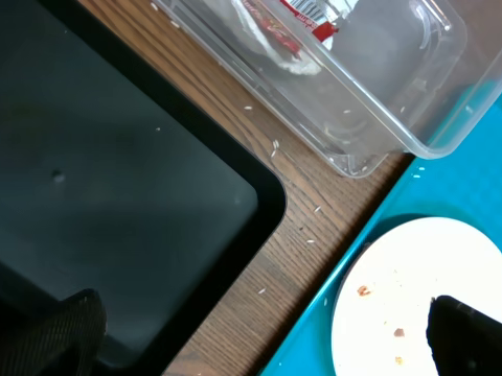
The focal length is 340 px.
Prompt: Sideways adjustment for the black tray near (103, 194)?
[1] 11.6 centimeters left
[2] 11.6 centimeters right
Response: 1

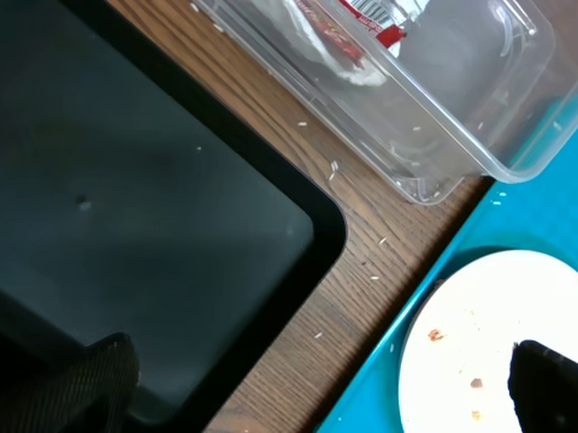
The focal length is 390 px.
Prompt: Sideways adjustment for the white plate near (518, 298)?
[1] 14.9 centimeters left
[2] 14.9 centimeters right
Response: 2

